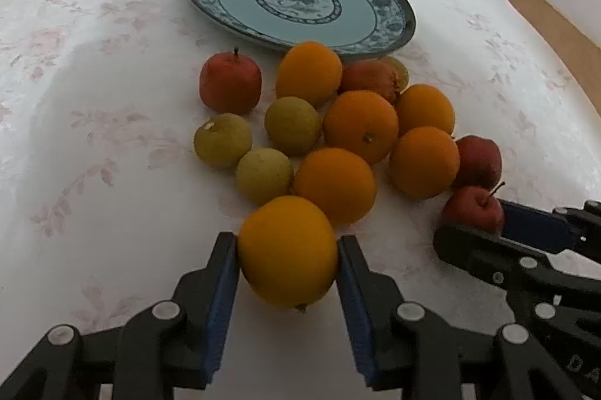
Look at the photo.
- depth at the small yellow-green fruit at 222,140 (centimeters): 14
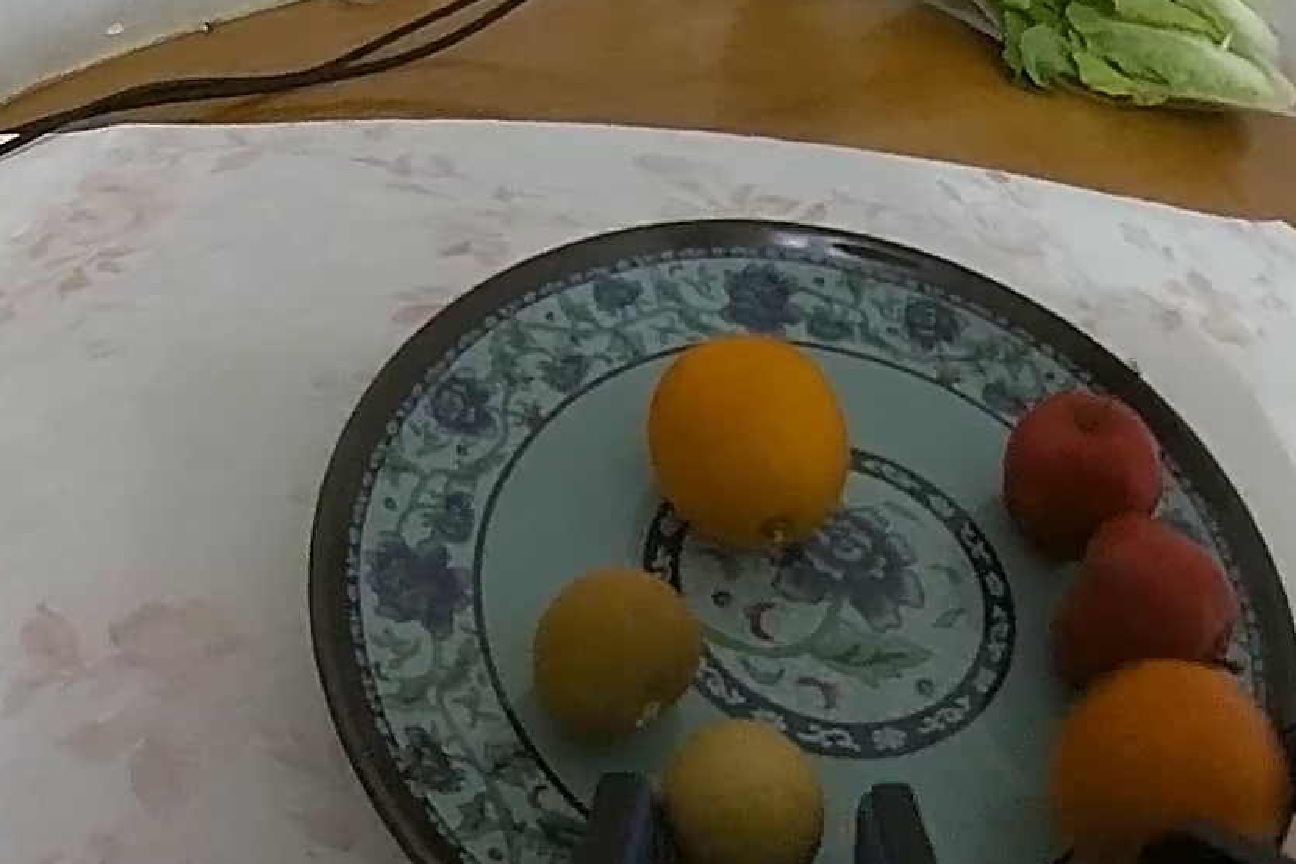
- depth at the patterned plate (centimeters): 17
